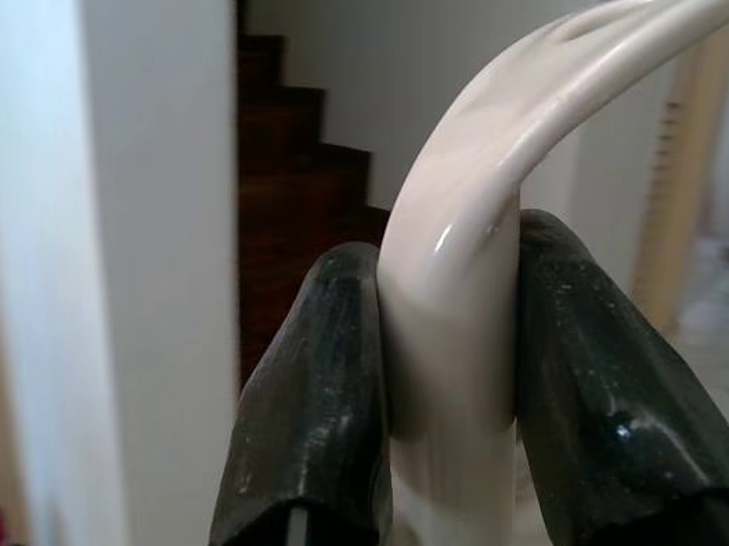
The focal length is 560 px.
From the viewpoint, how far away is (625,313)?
0.062 m

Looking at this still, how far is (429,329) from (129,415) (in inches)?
23.69

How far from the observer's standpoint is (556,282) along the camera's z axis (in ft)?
0.212

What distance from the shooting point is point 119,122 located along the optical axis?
0.499m

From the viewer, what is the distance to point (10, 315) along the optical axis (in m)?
0.852

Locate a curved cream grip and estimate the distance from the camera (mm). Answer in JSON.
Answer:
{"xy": [490, 252], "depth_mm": 67}

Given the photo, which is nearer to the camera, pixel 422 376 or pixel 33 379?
pixel 422 376

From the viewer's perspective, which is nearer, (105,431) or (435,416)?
(435,416)

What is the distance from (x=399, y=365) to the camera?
7.5cm

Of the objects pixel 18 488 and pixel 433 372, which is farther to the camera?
pixel 18 488

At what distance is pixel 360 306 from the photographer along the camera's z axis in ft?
0.220

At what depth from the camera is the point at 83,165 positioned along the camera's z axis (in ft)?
1.687

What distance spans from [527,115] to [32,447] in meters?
1.027

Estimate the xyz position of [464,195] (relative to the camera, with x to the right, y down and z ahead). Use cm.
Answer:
(1.2, -0.9, 6.6)

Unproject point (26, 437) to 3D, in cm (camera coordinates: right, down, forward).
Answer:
(-53.2, 26.0, 90.2)

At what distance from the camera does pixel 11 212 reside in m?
0.782

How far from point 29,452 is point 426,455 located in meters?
1.017

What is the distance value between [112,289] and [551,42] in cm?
54.6
